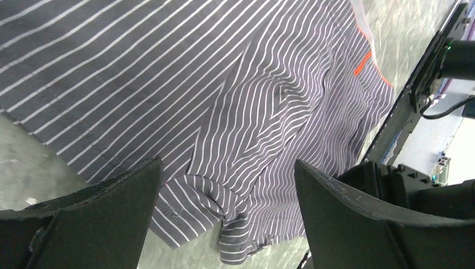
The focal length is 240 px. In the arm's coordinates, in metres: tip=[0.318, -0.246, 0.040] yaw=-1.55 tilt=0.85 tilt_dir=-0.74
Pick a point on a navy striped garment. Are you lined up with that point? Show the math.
Navy striped garment: at (231, 87)
Spot straight below the gripper: (202, 150)
Gap right in the picture ~ 0.023 m
Gap up in the picture ~ 0.043 m
Picture right, in the arm's axes = (cos(yaw), sin(yaw)) = (cos(-1.55), sin(-1.55)) = (0.021, -1.000)
Picture up, in the arm's axes = (-sin(yaw), cos(yaw)) = (1.000, 0.021)
Move = gap right * picture right + gap up * picture up = 0.023 * (0.021, -1.000) + 0.043 * (1.000, 0.021) = (0.043, -0.022) m
Target = tip + move = (0.318, -0.246) + (0.043, -0.022) = (0.361, -0.268) m
Length of the move = sqrt(0.043**2 + (-0.022)**2) = 0.048 m
Lined up (within 0.02 m)? 0.048 >= 0.02, so no
